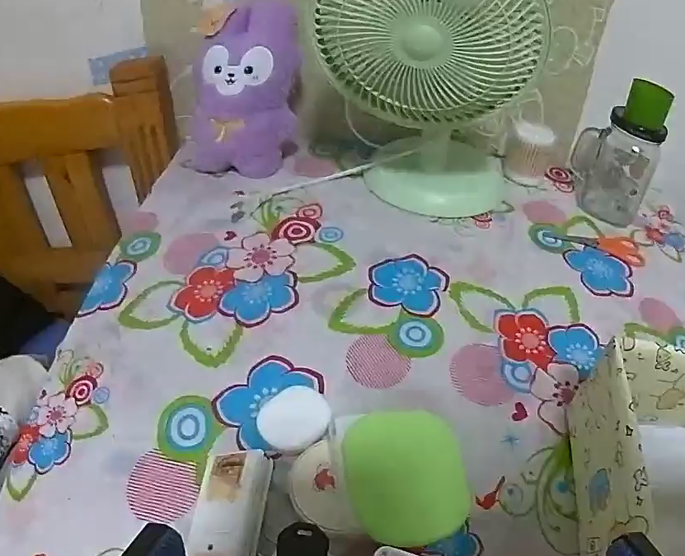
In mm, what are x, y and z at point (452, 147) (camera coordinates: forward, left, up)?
(644, -139, 177)

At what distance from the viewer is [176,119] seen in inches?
27.13

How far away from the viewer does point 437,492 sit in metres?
0.276

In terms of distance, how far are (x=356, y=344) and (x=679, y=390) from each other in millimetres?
264

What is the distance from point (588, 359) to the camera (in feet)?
1.347

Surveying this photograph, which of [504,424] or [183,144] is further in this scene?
[183,144]

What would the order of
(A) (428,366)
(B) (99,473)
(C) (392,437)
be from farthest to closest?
1. (A) (428,366)
2. (B) (99,473)
3. (C) (392,437)

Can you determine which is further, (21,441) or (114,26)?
(114,26)

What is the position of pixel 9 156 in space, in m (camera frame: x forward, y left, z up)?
(0.675, 0.533, 0.224)

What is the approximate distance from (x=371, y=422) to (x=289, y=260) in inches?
9.13

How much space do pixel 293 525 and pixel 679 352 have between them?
285mm

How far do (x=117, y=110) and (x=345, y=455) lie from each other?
0.572 meters

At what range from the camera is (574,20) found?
54.6 cm

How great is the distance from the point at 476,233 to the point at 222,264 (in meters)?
0.271

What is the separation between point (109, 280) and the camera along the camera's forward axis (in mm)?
489

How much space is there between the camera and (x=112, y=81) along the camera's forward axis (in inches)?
23.52

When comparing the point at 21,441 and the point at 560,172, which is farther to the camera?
the point at 560,172

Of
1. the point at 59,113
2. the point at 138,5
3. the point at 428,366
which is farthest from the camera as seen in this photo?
the point at 59,113

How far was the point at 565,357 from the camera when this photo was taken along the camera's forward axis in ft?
1.352

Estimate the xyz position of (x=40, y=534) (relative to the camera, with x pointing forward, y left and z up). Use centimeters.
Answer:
(28.9, 22.9, -17.2)

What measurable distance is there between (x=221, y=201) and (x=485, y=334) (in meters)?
0.343

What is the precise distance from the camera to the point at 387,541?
0.833ft

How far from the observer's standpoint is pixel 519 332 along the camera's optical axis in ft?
1.425
